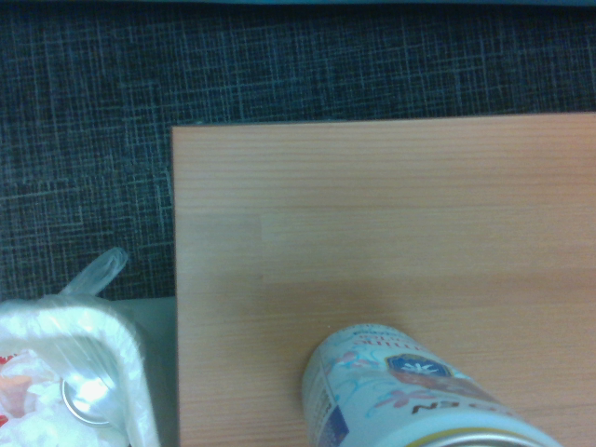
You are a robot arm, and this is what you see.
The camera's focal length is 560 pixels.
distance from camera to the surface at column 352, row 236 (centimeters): 24
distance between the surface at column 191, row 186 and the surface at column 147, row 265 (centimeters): 47
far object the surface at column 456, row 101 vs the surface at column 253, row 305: surface at column 456, row 101
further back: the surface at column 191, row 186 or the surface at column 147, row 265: surface at column 147, row 265
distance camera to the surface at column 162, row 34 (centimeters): 69
